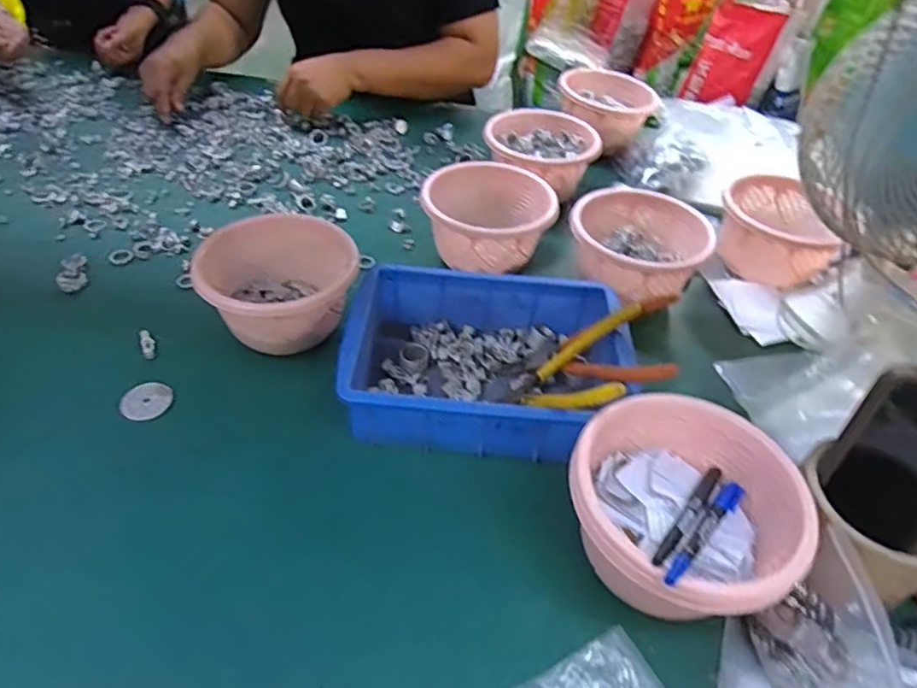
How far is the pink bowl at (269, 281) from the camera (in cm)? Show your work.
Edges: (190, 273), (358, 273)
True span parallel to the image plane ~ 16.3 cm
Span in pixels = 358 - 190 = 168 px
Focal length ~ 600 px
Distance from the camera = focal length * true span / span in pixels = 600 * 16.3 / 168 = 58.2 cm
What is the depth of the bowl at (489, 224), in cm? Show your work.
Edges: (422, 208), (560, 208)
True span parallel to the image plane ~ 16.0 cm
Span in pixels = 560 - 422 = 138 px
Distance from the camera = focal length * true span / span in pixels = 600 * 16.0 / 138 = 69.6 cm
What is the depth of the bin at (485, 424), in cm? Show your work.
Edges: (342, 336), (636, 363)
True span parallel to the image plane ~ 27.4 cm
Span in pixels = sqrt((636 - 342)**2 + (363 - 336)**2) = 295 px
Distance from the camera = focal length * true span / span in pixels = 600 * 27.4 / 295 = 55.7 cm
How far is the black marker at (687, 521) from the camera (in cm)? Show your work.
Edges: (717, 467), (657, 566)
True span parallel to the image plane ~ 7.7 cm
Span in pixels = sqrt((717 - 657)**2 + (566 - 467)**2) = 116 px
Distance from the camera = focal length * true span / span in pixels = 600 * 7.7 / 116 = 39.8 cm
